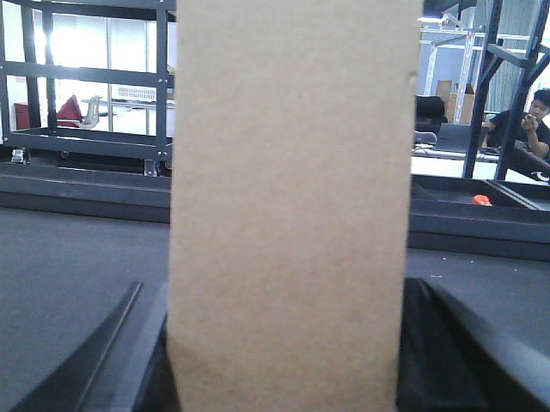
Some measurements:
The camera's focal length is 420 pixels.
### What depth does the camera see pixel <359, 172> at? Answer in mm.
91 mm.

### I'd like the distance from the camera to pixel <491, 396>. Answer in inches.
3 in.

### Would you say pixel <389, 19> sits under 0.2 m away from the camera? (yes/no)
Yes.

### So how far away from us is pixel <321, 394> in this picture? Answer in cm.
9 cm.

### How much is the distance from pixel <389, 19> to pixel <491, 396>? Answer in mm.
74 mm.

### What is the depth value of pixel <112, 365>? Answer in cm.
8 cm.

